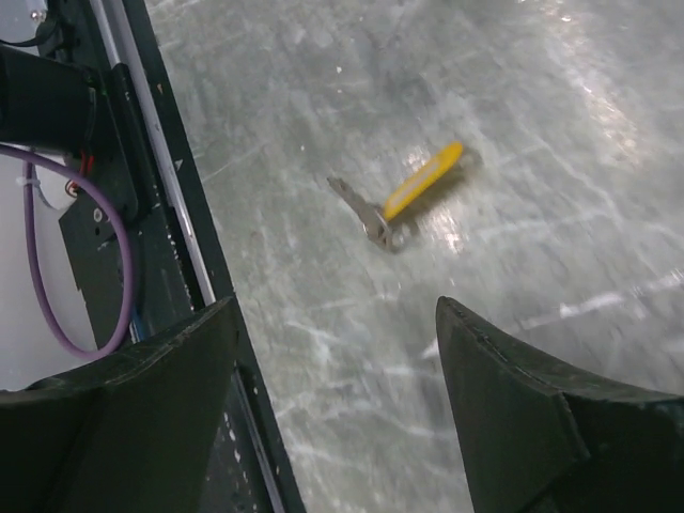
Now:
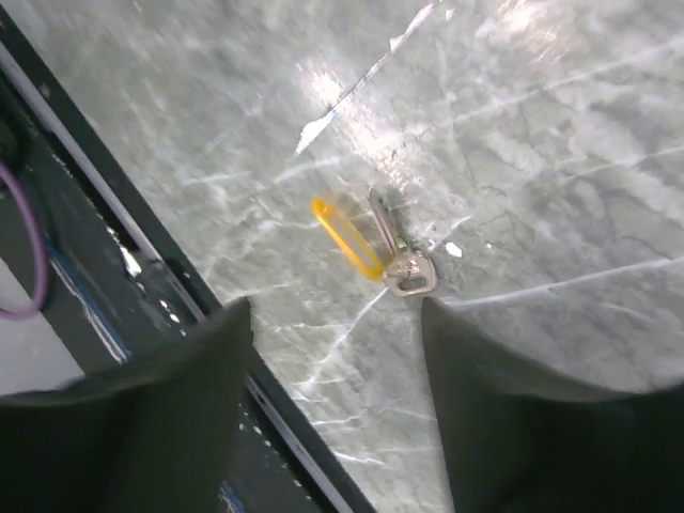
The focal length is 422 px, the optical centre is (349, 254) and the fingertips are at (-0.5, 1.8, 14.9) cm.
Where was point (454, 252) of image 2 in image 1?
out of view
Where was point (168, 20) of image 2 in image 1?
[327, 174]
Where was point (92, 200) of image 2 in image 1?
[189, 287]
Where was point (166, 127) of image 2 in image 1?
[289, 264]
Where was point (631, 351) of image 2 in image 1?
out of view
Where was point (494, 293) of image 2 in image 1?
out of view
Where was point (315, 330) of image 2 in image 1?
out of view
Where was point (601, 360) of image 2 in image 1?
out of view
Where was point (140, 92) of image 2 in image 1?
[275, 220]
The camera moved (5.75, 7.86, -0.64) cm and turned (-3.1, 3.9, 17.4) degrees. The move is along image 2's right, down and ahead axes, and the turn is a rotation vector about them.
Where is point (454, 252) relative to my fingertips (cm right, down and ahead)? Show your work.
Match in image 1: out of view, so can't triangulate
Estimated depth: about 18.9 cm
Right of the camera = (x - centre x) * depth / focal length = (454 - 349) * 18.9 / 422 = 4.7 cm
Down from the camera = (y - centre y) * depth / focal length = (252 - 254) * 18.9 / 422 = -0.1 cm
From the fingertips = (right, down, depth) - fingertips = (4.7, -0.1, 18.9) - (-0.5, 1.8, 14.9) = (5.2, -1.9, 4.0) cm
Is that point where the fingertips would close? no
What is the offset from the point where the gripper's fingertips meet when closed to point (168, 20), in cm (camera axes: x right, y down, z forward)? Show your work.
Match in image 1: (327, 174)
Lens distortion: small
Corrected for the turn = (327, 174) rotated by (3.1, -3.9, -17.4) degrees = (271, 165)
Disparity in y = 165 - 20 = 145 px
Pixels from centre = 165 - 254 = -89 px
Depth = (focal length * move down - pixels from centre * move ahead) / disparity = (422 * 7.86 - (-89) * (-0.64)) / 145 = (3316.92 - 56.96) / 145 = 3259.96 / 145 = 22.5 cm
Right of the camera: about -9.8 cm
Down from the camera: about -12.6 cm
From the fingertips = (right, down, depth) - fingertips = (-9.8, -12.6, 22.5) - (-0.5, 1.8, 14.9) = (-9.3, -14.4, 7.6) cm
Is that point where the fingertips would close? no
